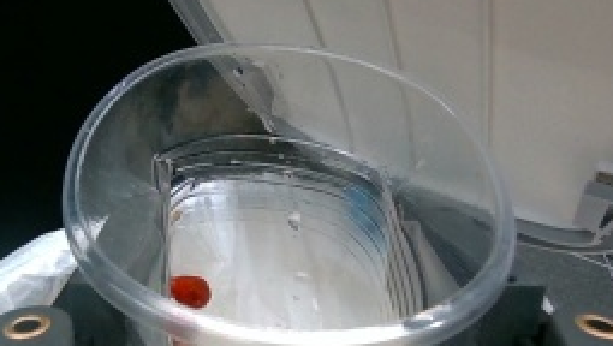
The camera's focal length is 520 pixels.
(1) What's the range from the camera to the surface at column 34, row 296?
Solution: 189 millimetres
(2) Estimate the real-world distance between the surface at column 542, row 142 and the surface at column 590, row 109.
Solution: 28 millimetres
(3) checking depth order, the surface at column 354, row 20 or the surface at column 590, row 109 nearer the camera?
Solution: The surface at column 590, row 109
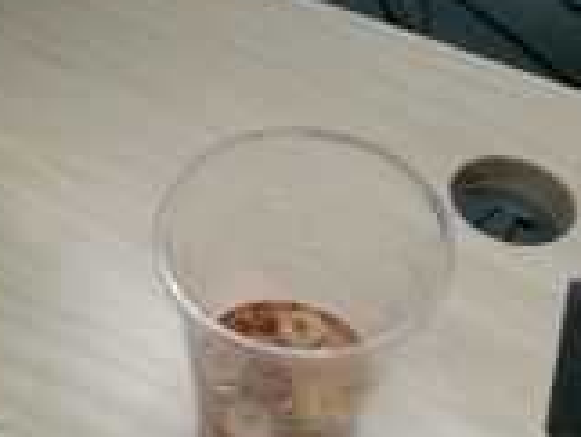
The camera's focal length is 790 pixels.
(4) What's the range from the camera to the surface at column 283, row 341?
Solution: 241 millimetres
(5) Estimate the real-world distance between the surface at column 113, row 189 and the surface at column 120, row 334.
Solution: 72 millimetres
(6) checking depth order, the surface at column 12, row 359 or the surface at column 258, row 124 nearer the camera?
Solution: The surface at column 12, row 359
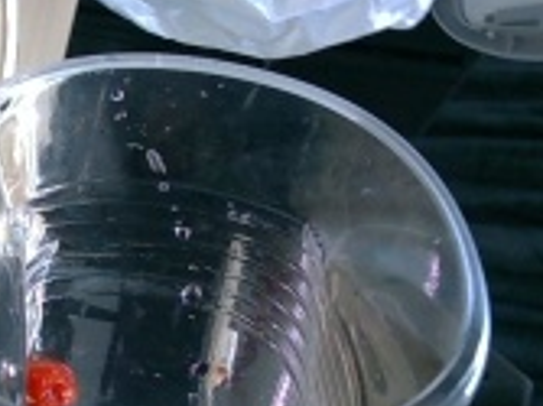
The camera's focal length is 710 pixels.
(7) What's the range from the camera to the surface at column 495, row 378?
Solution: 81 millimetres
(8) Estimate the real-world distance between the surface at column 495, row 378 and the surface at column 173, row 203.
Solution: 59 millimetres
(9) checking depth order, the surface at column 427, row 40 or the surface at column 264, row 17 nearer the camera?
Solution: The surface at column 264, row 17
